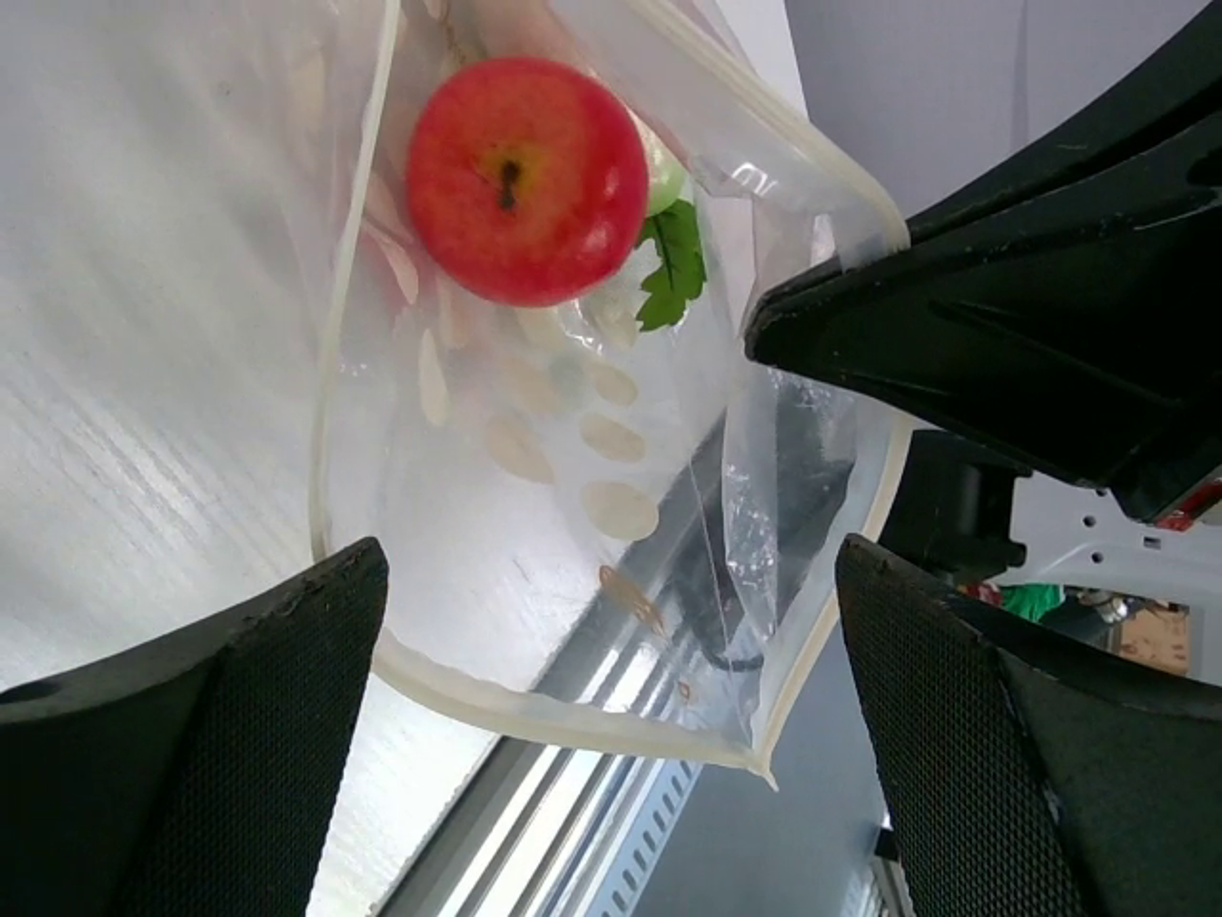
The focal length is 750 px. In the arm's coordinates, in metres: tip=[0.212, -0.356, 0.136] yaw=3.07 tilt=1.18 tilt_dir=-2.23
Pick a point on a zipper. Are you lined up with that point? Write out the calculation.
Zipper: at (331, 346)
Where the gripper would land, going straight down: (270, 523)
Offset right in the picture: about 0.020 m
Offset up in the picture: about 0.056 m
Picture right, in the arm's axes = (cos(yaw), sin(yaw)) = (cos(3.07), sin(3.07)) = (-0.997, 0.072)
Picture up, in the arm's axes = (-sin(yaw), cos(yaw)) = (-0.072, -0.997)
Move = offset right * picture right + offset up * picture up = 0.020 * (-0.997, 0.072) + 0.056 * (-0.072, -0.997) = (-0.024, -0.054) m
Goal = tip + move = (0.212, -0.356) + (-0.024, -0.054) = (0.188, -0.410) m
Distance to move = sqrt((-0.024)^2 + (-0.054)^2) = 0.059 m
Lined up (within 0.02 m)? 0.059 >= 0.02, so no
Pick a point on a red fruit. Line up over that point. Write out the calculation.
Red fruit: at (526, 176)
Where the gripper would land, going straight down: (270, 523)
Offset right in the picture: about 0.055 m
Offset up in the picture: about 0.109 m
Picture right, in the arm's axes = (cos(yaw), sin(yaw)) = (cos(3.07), sin(3.07)) = (-0.997, 0.072)
Picture up, in the arm's axes = (-sin(yaw), cos(yaw)) = (-0.072, -0.997)
Move = offset right * picture right + offset up * picture up = 0.055 * (-0.997, 0.072) + 0.109 * (-0.072, -0.997) = (-0.063, -0.105) m
Goal = tip + move = (0.212, -0.356) + (-0.063, -0.105) = (0.149, -0.461) m
Distance to move = sqrt((-0.063)^2 + (-0.105)^2) = 0.122 m
Already lined up (within 0.02 m)? 0.122 >= 0.02, so no
